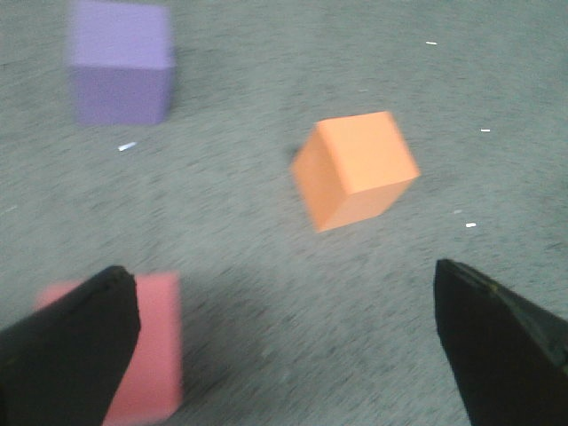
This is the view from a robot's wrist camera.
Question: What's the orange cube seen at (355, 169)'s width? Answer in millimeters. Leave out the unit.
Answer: 87

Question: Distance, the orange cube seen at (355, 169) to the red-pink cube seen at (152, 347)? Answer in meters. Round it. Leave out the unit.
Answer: 0.17

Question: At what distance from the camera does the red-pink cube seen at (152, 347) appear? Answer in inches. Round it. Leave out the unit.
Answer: 8

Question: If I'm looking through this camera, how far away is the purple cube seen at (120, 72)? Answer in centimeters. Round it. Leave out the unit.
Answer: 28

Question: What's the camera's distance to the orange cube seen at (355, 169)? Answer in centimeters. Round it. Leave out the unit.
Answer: 29

